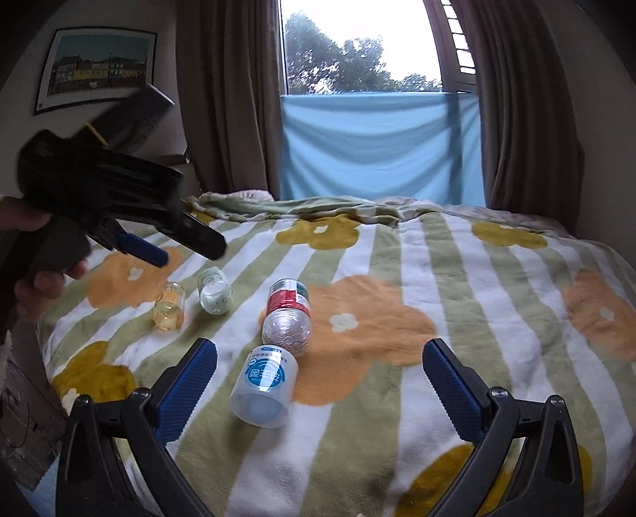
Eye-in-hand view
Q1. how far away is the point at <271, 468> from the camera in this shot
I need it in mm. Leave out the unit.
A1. 158

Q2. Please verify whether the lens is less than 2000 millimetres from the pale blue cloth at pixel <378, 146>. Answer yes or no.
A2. yes

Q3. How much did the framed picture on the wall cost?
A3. Can't tell from the photo.

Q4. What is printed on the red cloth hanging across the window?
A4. The cloth is blue, and it looks plain.

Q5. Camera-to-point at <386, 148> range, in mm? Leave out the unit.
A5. 1059

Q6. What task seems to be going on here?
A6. Someone seems to be using hand-held grippers to pick up or arrange small containers on a bed.

